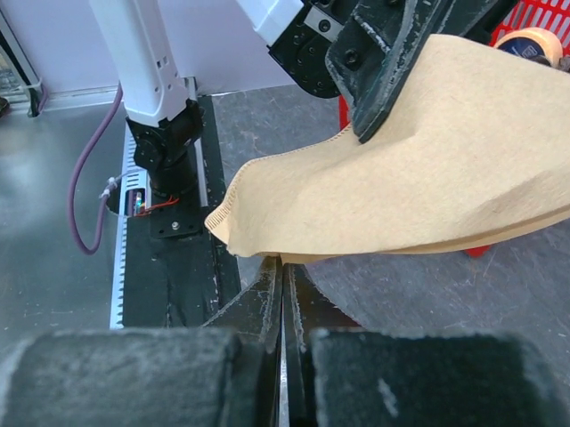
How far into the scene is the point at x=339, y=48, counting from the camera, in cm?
17.8 cm

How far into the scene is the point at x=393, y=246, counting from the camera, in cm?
9.3 cm

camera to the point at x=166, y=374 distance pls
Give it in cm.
3.1 cm

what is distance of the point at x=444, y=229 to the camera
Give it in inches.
3.5 in

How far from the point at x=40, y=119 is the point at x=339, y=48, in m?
0.717 m

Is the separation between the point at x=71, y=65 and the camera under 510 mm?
No

